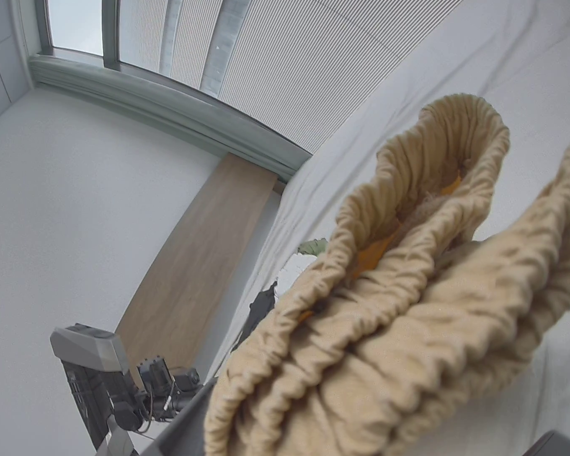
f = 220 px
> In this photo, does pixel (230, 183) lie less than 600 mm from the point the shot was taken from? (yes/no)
no
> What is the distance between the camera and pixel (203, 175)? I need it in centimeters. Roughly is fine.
136 cm
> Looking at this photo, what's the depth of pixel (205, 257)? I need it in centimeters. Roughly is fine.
105 cm
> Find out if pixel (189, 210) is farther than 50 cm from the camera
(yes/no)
yes
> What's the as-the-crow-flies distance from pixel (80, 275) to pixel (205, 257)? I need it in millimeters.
660 mm
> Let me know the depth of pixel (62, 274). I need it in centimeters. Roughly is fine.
72 cm
